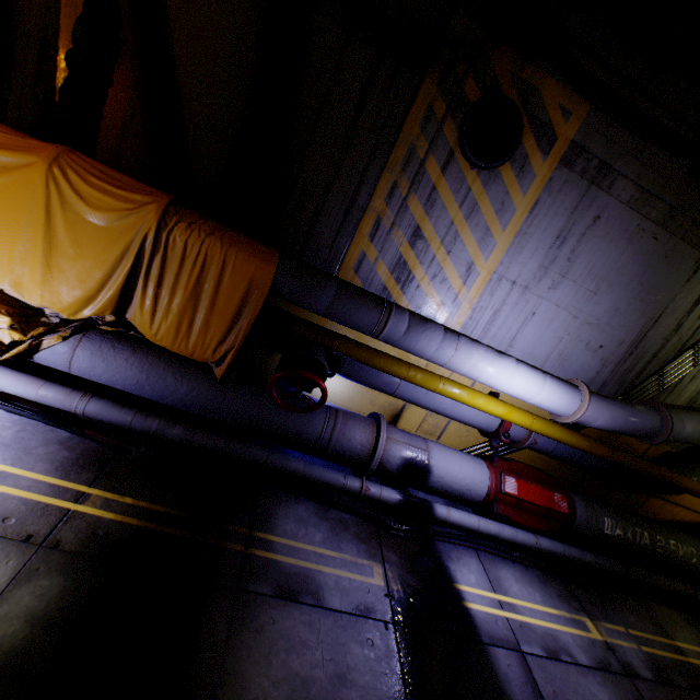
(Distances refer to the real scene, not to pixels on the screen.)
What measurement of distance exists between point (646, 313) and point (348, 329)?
4.80 metres

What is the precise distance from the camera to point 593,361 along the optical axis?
19.2 ft

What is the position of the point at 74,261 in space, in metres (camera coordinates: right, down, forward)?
(-2.73, -0.88, 3.48)

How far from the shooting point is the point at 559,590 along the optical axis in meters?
4.71

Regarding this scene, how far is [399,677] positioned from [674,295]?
6471mm

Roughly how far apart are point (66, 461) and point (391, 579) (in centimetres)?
341

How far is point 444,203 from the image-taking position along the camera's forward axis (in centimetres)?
477

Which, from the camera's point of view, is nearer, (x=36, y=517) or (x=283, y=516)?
(x=36, y=517)

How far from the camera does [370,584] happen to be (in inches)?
139

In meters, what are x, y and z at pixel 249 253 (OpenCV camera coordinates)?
(-1.05, -1.01, 3.66)

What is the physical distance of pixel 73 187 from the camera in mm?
3275

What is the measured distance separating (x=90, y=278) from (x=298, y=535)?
3389 millimetres

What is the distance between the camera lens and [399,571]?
383cm

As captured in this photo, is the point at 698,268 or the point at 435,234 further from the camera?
the point at 698,268

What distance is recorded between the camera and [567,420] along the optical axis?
4781 millimetres

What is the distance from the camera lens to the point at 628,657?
4.17 m

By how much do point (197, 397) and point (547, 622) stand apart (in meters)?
4.89

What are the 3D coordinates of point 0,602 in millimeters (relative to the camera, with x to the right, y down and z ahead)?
(-2243, 1618, 2246)

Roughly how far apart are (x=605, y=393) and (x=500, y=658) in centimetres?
462

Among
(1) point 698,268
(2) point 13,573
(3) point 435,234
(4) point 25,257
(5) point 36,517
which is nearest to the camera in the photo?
(2) point 13,573

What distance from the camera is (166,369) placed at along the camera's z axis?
408cm

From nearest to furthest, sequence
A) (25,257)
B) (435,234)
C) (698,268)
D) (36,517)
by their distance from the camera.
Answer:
1. (36,517)
2. (25,257)
3. (435,234)
4. (698,268)
